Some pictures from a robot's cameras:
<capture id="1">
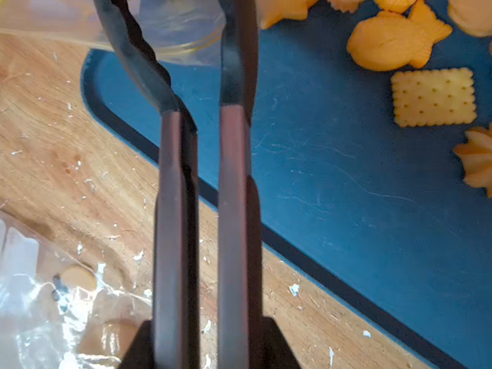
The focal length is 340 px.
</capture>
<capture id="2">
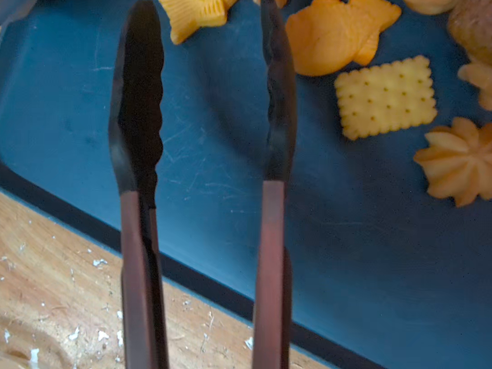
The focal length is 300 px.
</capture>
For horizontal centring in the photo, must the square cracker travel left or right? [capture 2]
Left.

